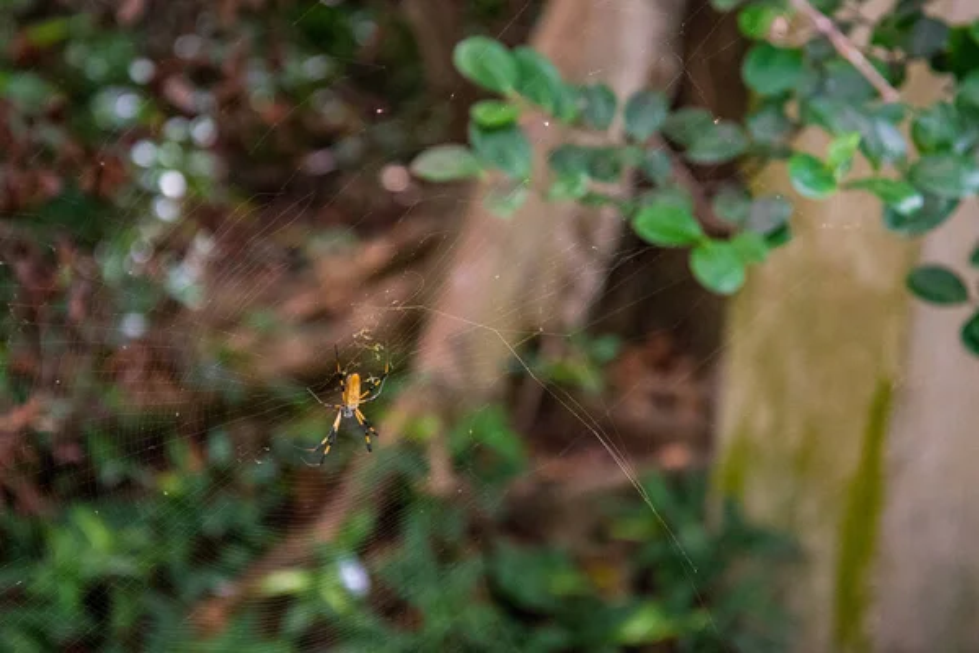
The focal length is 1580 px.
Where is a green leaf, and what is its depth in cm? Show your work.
Position in the image: (893, 193)
Endpoints: (850, 182), (924, 204)
Size in the image = sqrt((924 - 850)**2 + (204 - 182)**2) = 77 px
Physical size ~ 4.2 cm
Depth = focal length * physical size / size in the image = 1580 * 4.2 / 77 = 86.2 cm
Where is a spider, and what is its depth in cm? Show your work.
Position in the image: (351, 404)
Endpoints: (318, 466), (389, 361)
Size in the image = sqrt((389 - 318)**2 + (466 - 361)**2) = 127 px
Physical size ~ 10.1 cm
Depth = focal length * physical size / size in the image = 1580 * 10.1 / 127 = 125.7 cm
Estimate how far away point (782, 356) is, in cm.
144.6
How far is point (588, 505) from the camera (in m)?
1.62
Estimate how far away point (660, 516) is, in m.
1.44
